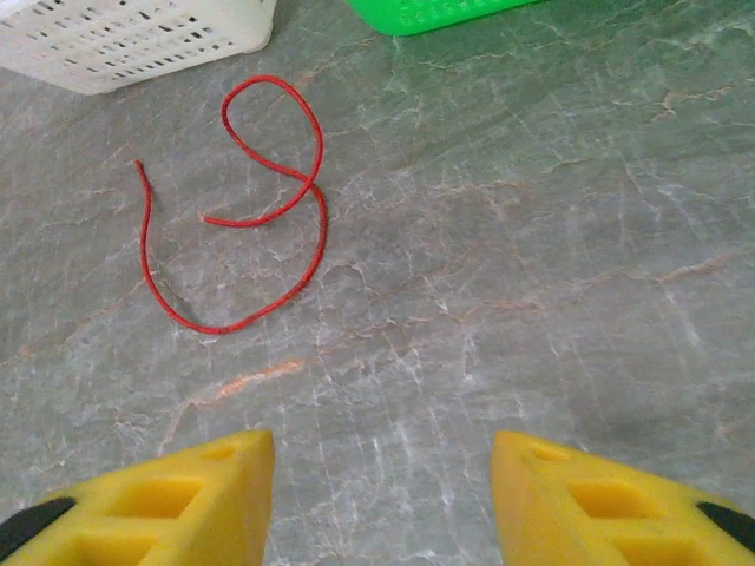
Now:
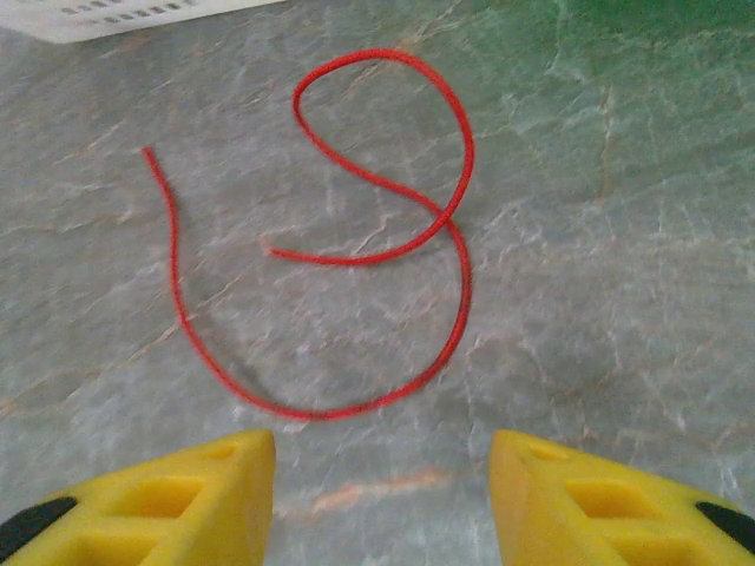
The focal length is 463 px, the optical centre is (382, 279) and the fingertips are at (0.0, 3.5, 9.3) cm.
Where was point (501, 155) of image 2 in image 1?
[353, 144]
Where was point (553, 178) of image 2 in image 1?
[383, 156]
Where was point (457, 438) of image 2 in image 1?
[310, 334]
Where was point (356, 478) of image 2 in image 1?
[245, 370]
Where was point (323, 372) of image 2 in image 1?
[232, 300]
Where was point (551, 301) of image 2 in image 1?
[374, 236]
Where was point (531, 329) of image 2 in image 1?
[361, 256]
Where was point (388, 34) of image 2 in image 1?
[294, 72]
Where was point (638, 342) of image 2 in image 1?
[424, 257]
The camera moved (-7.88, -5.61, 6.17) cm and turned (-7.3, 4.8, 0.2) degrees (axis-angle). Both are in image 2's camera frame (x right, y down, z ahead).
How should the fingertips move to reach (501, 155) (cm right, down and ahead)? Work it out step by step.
Same point in image 1: (353, 144)
Lens distortion: small
Corrected for the turn = (353, 144) rotated by (7.3, -4.8, -0.2) degrees = (311, 76)
Disparity in x = 311 − 501 = -190 px
Pixels from centre = 311 − 382 = -71 px
Depth = (focal length × move right − pixels from centre × move ahead) ÷ disparity = (463 × (-7.88) − (-71) × 6.17) ÷ (-190) = (-3648.44 − (-438.07)) ÷ (-190) = -3210.37 ÷ (-190) = 16.9 cm
Right of the camera = (x − centre x) × depth ÷ focal length = (501 − 382) × 16.9 ÷ 463 = 4.3 cm
Down from the camera = (y − centre y) × depth ÷ focal length = (155 − 279) × 16.9 ÷ 463 = -4.5 cm
Offset = (right, down, depth) − fingertips = (4.3, -4.5, 16.9) − (0.0, 3.5, 9.3) = (4.3, -8.0, 7.6) cm
Between the fingers? no
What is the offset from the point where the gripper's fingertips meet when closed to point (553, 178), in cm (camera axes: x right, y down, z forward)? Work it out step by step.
Same point in image 1: (383, 156)
Lens distortion: small
Corrected for the turn = (383, 156) rotated by (7.3, -4.8, -0.2) degrees = (343, 90)
Disparity in x = 343 − 553 = -210 px
Pixels from centre = 343 − 382 = -39 px
Depth = (focal length × move right − pixels from centre × move ahead) ÷ disparity = (463 × (-7.88) − (-39) × 6.17) ÷ (-210) = (-3648.44 − (-240.63)) ÷ (-210) = -3407.81 ÷ (-210) = 16.2 cm
Right of the camera = (x − centre x) × depth ÷ focal length = (553 − 382) × 16.2 ÷ 463 = 6.0 cm
Down from the camera = (y − centre y) × depth ÷ focal length = (178 − 279) × 16.2 ÷ 463 = -3.5 cm
Offset = (right, down, depth) − fingertips = (6.0, -3.5, 16.2) − (0.0, 3.5, 9.3) = (6.0, -7.0, 6.9) cm
Between the fingers? no
